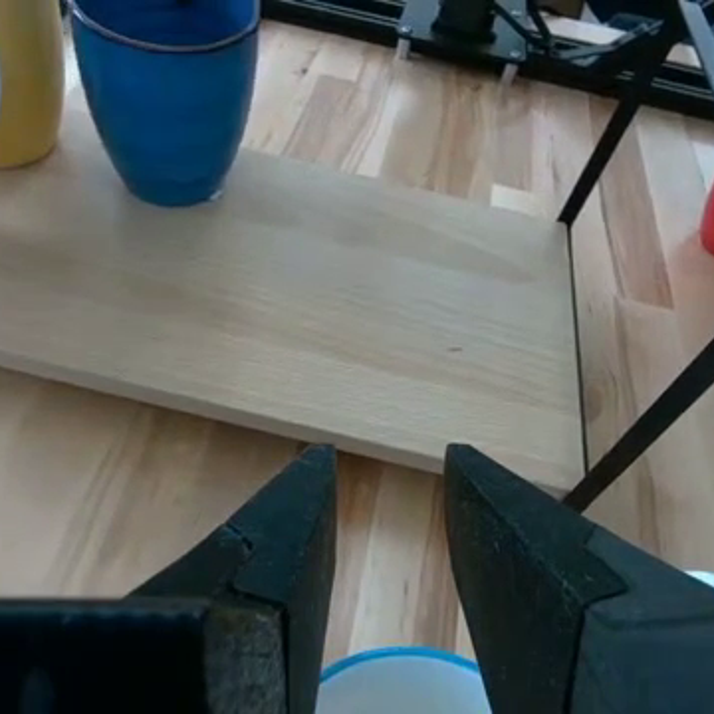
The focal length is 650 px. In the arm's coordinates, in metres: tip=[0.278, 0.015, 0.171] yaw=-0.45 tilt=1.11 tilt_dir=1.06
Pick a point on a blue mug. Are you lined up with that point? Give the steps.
Blue mug: at (165, 50)
Spot straight below the gripper: (339, 653)
Error right in the image ≈ -0.085 m
Error up in the image ≈ 0.231 m
Image right, in the arm's axes = (cos(yaw), sin(yaw)) = (cos(-0.45), sin(-0.45)) = (0.900, -0.435)
Image up, in the arm's axes = (-sin(yaw), cos(yaw)) = (0.435, 0.900)
Move = error right × image right + error up × image up = -0.085 × (0.900, -0.435) + 0.231 × (0.435, 0.900) = (0.024, 0.245) m
Target = tip + move = (0.278, 0.015) + (0.024, 0.245) = (0.302, 0.260) m
Length of the move = √(0.024² + 0.245²) = 0.246 m
Lined up (within 0.02 m)? 0.246 ≥ 0.02, so no
